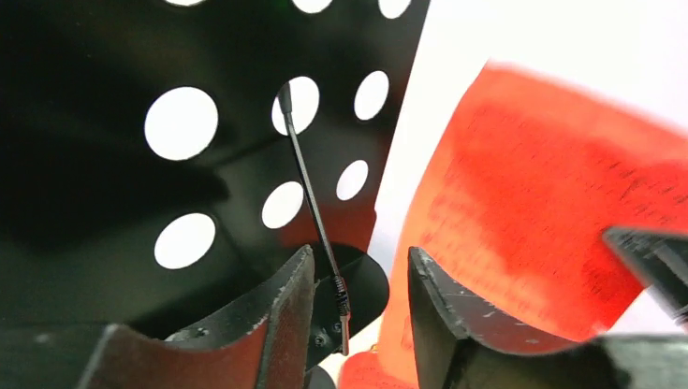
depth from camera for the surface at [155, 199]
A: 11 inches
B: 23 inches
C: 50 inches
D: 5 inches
D
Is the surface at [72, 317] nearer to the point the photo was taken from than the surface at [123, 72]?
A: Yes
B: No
B
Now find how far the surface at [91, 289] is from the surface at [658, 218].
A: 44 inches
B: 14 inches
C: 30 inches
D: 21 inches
B
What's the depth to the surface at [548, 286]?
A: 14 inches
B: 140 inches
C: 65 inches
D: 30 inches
A
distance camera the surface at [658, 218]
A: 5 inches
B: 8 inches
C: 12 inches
C
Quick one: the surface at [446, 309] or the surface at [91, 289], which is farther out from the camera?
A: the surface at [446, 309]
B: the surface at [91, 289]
B
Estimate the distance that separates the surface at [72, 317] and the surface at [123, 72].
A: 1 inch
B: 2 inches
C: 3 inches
C
